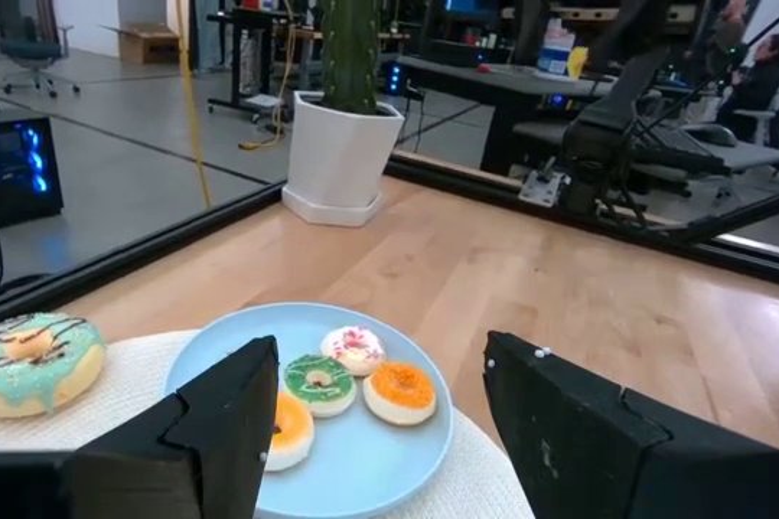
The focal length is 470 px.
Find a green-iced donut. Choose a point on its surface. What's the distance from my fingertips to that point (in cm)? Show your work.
Where the fingertips would meet: at (377, 345), depth ≈ 11.0 cm
Green-iced donut: at (319, 379), depth ≈ 32.0 cm
Forward = object depth - fingertip depth = 32.0 - 11.0 = 21.0 cm
Right of the fingertips ≈ -2.0 cm
Down from the fingertips ≈ 6.0 cm
Straight-line distance = sqrt(forward^2 + right^2 + down^2) = sqrt(21.0^2 + (-2.0)^2 + 6.0^2) = 21.9 cm
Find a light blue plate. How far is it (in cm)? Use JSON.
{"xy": [374, 460], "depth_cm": 28.6}
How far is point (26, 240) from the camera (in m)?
2.046
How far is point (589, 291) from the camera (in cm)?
51.5
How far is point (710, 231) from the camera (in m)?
0.619
